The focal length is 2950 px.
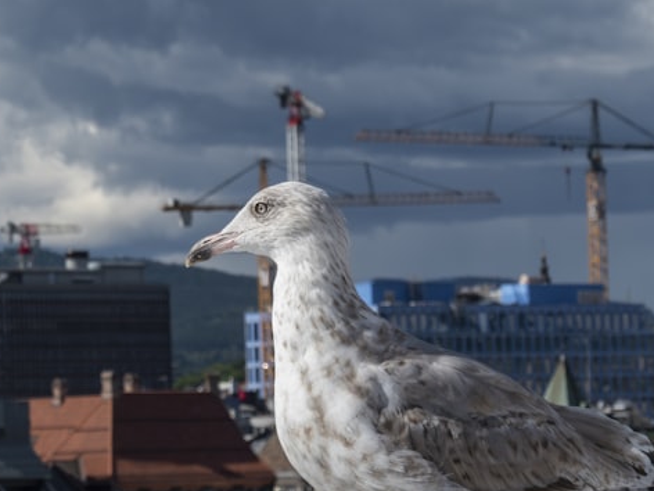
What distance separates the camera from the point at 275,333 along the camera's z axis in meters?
22.2

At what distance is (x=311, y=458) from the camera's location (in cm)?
2171

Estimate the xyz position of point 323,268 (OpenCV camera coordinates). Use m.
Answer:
(-0.03, 0.17, 21.84)

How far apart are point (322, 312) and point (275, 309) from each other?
0.36m

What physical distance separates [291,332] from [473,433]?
5.04 ft

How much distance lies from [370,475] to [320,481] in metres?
0.53

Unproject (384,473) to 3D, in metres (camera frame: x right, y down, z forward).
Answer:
(0.42, 1.66, 21.50)

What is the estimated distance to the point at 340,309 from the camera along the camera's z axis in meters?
21.8

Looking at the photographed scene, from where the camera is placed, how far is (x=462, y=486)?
21757mm

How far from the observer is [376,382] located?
21.5 m

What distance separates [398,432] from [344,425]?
0.40 m

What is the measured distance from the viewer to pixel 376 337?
2188 cm

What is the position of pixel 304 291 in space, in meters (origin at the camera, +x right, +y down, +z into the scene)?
(-0.17, 0.34, 21.73)

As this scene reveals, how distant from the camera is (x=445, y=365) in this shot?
22.0 metres

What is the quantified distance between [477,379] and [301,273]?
1580 millimetres

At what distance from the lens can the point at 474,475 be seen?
859 inches

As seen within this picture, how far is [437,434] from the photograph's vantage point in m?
21.6

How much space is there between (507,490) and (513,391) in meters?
0.75
